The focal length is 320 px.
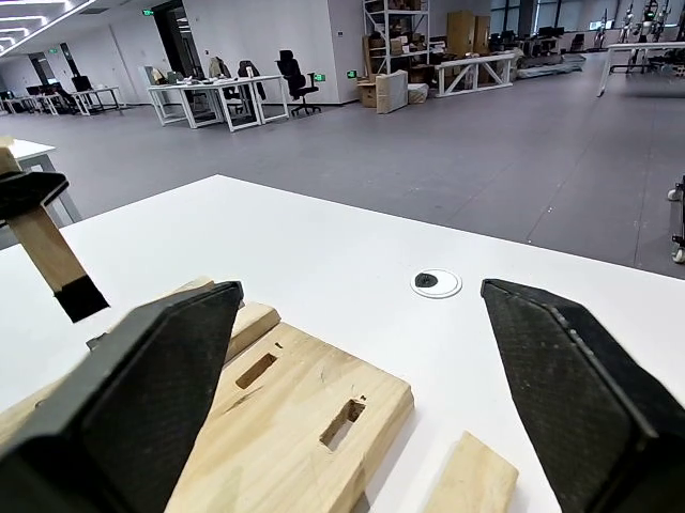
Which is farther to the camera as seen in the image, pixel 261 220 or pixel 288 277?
pixel 261 220

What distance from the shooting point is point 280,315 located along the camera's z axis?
14.18 inches

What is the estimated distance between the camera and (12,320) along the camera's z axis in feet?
1.374

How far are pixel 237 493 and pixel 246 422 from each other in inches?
1.79

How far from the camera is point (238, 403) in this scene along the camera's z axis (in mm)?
241

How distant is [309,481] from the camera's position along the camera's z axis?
0.622 ft

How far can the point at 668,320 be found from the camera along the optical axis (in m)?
0.291

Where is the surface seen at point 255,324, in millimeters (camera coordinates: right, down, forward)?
(-96, 50, 313)

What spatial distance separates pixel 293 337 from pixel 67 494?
0.233m

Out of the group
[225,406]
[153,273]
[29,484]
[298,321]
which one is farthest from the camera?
[153,273]

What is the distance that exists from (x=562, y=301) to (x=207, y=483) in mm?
220

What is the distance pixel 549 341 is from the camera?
0.217 feet

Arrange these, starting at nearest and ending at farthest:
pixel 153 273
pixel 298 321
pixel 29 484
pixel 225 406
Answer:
pixel 29 484 → pixel 225 406 → pixel 298 321 → pixel 153 273

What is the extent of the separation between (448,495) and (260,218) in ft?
1.723

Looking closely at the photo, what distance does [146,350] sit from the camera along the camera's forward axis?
0.065m

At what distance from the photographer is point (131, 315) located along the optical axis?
7.0cm

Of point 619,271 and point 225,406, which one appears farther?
point 619,271

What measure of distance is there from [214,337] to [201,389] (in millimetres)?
13

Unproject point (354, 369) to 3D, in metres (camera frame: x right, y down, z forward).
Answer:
(0.000, 0.076, 0.254)

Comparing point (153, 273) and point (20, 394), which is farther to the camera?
point (153, 273)

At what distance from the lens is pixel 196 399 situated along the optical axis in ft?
0.251

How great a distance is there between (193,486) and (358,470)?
99 mm

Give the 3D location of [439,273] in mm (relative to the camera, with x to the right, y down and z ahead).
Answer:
(103, 1, 392)
